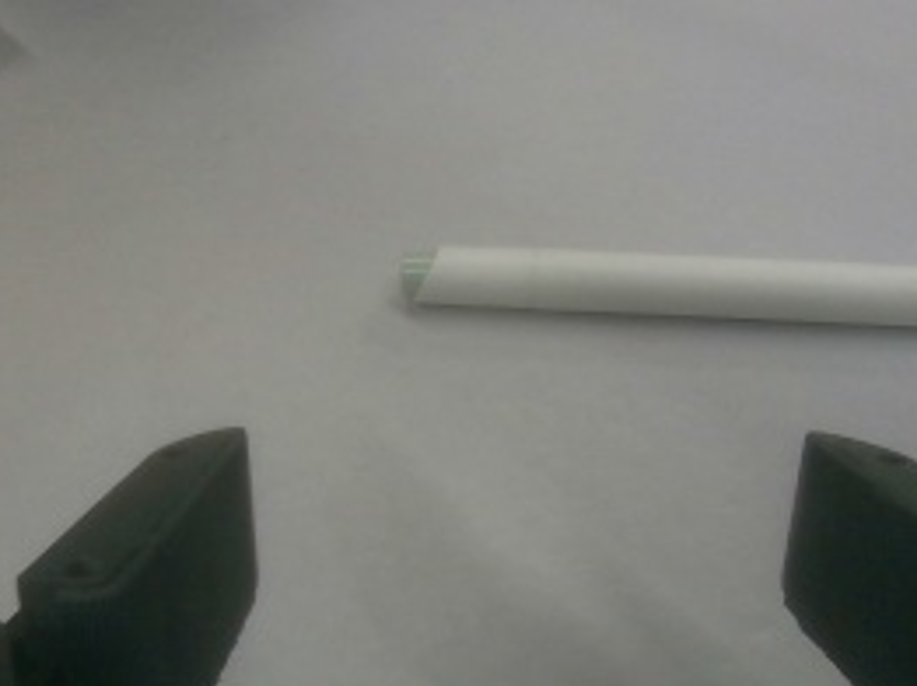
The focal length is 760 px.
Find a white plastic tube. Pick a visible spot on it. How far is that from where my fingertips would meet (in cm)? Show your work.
Where the fingertips would meet: pixel (514, 464), depth ≈ 11.2 cm
White plastic tube: pixel (509, 278), depth ≈ 16.1 cm
Ahead = object depth - fingertip depth = 16.1 - 11.2 = 4.9 cm
Right of the fingertips ≈ 0.3 cm
Down from the fingertips ≈ -3.6 cm
Distance = sqrt(ahead^2 + right^2 + down^2) = sqrt(4.9^2 + 0.3^2 + (-3.6)^2) = 6.1 cm
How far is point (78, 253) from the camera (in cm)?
18.6
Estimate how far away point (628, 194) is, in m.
0.18
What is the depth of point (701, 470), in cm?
14.4
